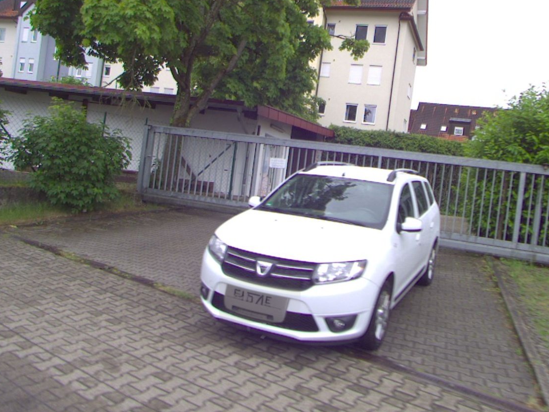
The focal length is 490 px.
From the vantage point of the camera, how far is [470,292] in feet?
21.1

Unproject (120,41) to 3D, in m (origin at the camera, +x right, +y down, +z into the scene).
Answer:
(-2.32, -2.41, 7.46)

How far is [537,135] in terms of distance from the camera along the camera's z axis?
28.0 ft

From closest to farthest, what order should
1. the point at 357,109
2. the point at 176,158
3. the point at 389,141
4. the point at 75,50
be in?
1. the point at 176,158
2. the point at 75,50
3. the point at 389,141
4. the point at 357,109

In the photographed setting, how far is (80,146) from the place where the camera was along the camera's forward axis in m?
8.76

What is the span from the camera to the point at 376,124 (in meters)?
34.1

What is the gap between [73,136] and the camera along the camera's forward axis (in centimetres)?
856

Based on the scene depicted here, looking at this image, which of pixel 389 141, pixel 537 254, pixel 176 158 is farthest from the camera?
pixel 389 141

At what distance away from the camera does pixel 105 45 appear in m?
7.38

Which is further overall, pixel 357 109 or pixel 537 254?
pixel 357 109

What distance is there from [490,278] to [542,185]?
2188mm

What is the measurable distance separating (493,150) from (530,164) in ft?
2.49

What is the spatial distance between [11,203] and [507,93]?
932 cm

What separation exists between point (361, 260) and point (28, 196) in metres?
7.46

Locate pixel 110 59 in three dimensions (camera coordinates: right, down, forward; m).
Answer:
(-3.97, -3.46, 12.02)

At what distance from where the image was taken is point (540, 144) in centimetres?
848

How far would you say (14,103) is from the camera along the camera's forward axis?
61.0 ft

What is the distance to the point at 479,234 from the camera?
9.65 m

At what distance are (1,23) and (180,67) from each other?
4843cm

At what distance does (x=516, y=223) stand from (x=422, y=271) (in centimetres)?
387

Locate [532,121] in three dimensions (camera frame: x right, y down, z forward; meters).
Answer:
(4.72, -1.48, 8.58)

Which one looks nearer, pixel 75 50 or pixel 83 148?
pixel 83 148

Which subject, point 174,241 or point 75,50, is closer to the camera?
point 174,241
